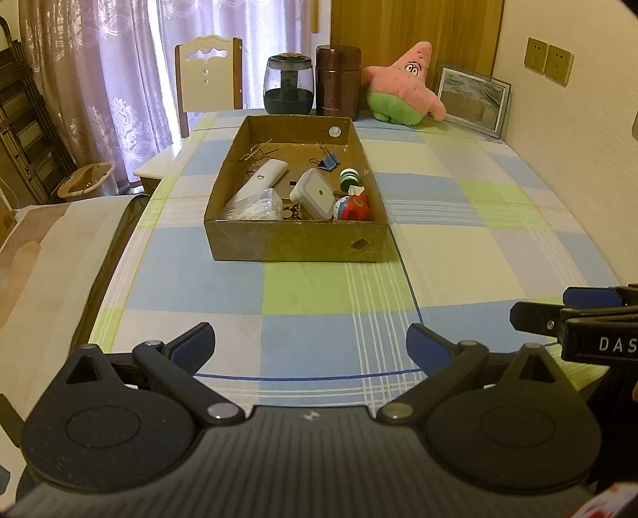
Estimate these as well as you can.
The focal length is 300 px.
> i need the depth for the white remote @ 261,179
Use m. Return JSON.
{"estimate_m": 0.447}
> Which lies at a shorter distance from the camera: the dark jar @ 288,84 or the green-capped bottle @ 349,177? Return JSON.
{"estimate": "green-capped bottle"}
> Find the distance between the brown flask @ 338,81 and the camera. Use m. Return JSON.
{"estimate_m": 0.616}
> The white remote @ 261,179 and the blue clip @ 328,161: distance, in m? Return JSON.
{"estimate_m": 0.140}
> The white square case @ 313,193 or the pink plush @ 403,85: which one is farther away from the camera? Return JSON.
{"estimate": "pink plush"}
